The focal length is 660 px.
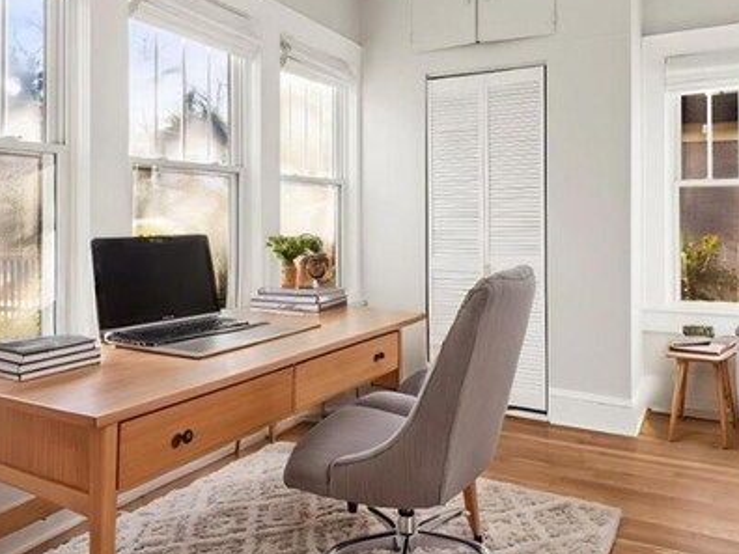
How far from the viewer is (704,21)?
384 cm

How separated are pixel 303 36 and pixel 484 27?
1085 millimetres

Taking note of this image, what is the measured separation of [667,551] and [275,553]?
1379 millimetres

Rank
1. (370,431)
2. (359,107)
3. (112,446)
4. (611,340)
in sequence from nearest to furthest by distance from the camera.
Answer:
(112,446) → (370,431) → (611,340) → (359,107)

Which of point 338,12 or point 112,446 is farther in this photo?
point 338,12

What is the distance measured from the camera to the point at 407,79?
4189 mm

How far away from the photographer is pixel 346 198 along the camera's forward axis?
170 inches

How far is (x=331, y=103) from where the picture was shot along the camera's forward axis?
4.23m

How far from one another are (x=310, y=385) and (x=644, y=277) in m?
2.78

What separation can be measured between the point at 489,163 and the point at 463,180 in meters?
0.20

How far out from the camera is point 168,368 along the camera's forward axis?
1.80 meters

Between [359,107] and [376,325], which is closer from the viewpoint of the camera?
[376,325]

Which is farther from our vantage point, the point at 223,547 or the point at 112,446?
the point at 223,547

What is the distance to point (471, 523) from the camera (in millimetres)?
2364

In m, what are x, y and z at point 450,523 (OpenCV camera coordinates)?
(0.31, 0.93, 2.54)

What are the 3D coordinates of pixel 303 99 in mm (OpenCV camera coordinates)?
(-405, -1084, 3950)

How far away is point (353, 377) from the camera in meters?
2.35

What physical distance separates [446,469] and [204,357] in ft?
2.46

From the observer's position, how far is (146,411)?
58.5 inches

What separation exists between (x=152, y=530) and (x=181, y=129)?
5.66ft

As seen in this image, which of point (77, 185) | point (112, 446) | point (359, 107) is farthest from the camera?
point (359, 107)

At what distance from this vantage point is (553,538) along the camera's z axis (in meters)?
2.44

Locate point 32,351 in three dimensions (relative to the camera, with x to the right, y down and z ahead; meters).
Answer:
(-0.87, 0.19, 1.71)
